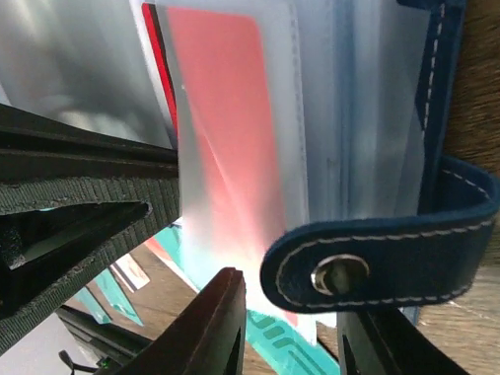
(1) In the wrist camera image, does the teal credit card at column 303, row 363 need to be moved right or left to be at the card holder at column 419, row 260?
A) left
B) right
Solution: B
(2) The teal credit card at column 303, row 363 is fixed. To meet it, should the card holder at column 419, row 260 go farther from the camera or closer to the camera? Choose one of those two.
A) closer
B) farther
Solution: B
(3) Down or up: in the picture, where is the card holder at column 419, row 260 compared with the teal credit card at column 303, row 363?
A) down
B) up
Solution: B
